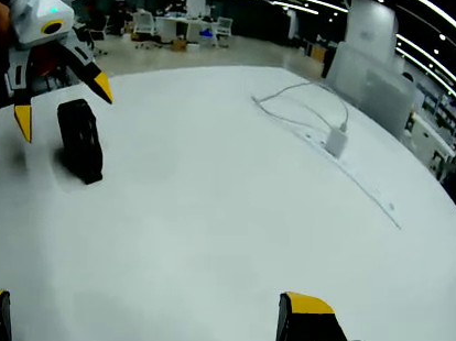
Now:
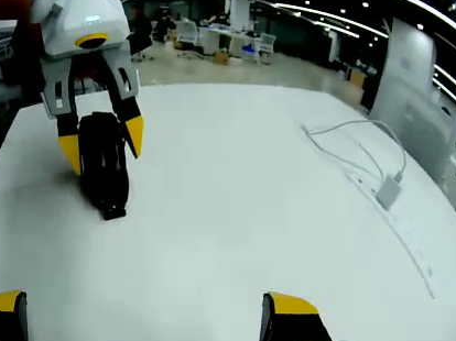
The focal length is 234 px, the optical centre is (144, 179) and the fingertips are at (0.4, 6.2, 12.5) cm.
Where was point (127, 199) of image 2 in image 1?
[102, 167]
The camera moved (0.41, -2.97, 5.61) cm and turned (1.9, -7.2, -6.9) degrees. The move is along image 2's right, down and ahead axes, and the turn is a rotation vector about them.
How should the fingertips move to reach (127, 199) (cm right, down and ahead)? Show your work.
Match in image 1: (102, 167)
Lens distortion: small
Without the rotation = (102, 167) rotated by (-1.9, 7.2, 6.9) degrees = (133, 172)
Disparity in y = 172 − 199 = -27 px
Pixels from centre = 172 − 179 = -7 px
Depth = (focal length × move down − pixels from centre × move ahead) ÷ disparity = (234 × (-2.97) − (-7) × 5.61) ÷ (-27) = (-694.98 − (-39.27)) ÷ (-27) = -655.71 ÷ (-27) = 24.3 cm
Right of the camera = (x − centre x) × depth ÷ focal length = (127 − 144) × 24.3 ÷ 234 = -1.8 cm
Down from the camera = (y − centre y) × depth ÷ focal length = (199 − 179) × 24.3 ÷ 234 = 2.1 cm
Offset = (right, down, depth) − fingertips = (-1.8, 2.1, 24.3) − (0.4, 6.2, 12.5) = (-2.2, -4.1, 11.8) cm
Between the fingers? no
